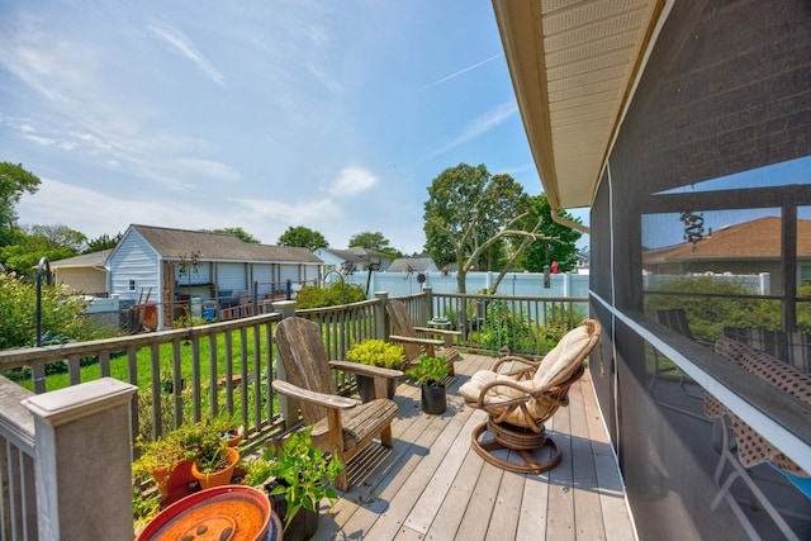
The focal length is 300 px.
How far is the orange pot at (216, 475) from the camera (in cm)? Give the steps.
Endpoints: (192, 476), (239, 454)
Real span ≈ 29.9 cm
Span in the image = √((239 - 192)² + (476 - 454)²) = 52 px
Distance from the camera = focal length × real span / span in the image = 300 × 29.9 / 52 = 172.5 cm
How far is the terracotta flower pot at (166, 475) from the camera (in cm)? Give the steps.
Endpoints: (153, 479), (192, 463)
Real span ≈ 24.3 cm
Span in the image = √((192 - 153)² + (479 - 463)²) = 42 px
Distance from the camera = focal length × real span / span in the image = 300 × 24.3 / 42 = 173.6 cm
